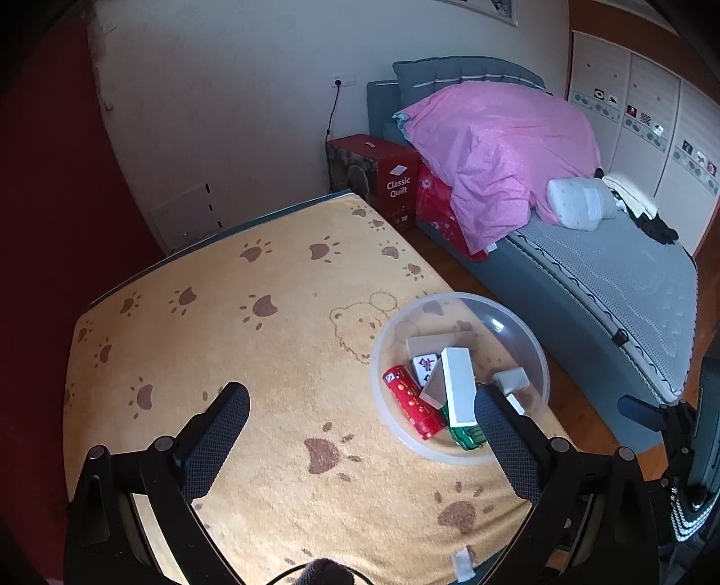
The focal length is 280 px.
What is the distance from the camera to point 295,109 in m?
1.300

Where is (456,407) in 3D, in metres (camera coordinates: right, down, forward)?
(0.097, 0.104, 0.258)

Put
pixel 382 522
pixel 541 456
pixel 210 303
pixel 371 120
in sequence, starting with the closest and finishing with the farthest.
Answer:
pixel 541 456 → pixel 382 522 → pixel 210 303 → pixel 371 120

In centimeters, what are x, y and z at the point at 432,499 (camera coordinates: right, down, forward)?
(7.7, 20.8, 23.8)

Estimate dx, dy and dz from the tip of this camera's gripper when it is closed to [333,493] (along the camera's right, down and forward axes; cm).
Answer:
(-2.9, 16.8, 11.8)

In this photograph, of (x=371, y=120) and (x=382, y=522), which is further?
(x=371, y=120)

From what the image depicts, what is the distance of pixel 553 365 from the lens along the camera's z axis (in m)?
1.013

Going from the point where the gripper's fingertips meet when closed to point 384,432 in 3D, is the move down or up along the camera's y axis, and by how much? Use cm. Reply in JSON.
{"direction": "down", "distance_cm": 10.9}

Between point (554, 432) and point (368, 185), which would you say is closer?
point (554, 432)

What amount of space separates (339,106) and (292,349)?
5.449 ft

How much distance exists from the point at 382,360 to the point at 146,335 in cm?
40.7

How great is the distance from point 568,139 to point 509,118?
1.666 feet

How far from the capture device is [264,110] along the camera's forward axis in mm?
1222

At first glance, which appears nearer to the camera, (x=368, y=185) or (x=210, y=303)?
(x=210, y=303)

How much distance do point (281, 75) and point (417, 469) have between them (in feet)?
5.810

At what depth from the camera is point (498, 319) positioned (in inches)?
14.06

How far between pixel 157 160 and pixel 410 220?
1.546 metres

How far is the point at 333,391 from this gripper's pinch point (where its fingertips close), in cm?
20.9

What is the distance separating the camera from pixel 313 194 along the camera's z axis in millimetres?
1743

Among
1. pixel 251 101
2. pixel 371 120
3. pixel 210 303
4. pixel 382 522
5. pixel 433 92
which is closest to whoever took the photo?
pixel 382 522

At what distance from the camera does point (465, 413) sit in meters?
0.254

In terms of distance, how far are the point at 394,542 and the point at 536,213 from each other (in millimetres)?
1363

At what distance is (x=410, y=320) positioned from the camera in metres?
0.384

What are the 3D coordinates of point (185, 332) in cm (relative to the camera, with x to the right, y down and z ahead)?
(-28.4, 4.3, 38.3)

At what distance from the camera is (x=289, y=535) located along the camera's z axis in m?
0.216

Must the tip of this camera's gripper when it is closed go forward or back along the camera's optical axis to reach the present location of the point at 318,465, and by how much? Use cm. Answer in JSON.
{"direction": "forward", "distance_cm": 13.9}

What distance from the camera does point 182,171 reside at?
1214 mm
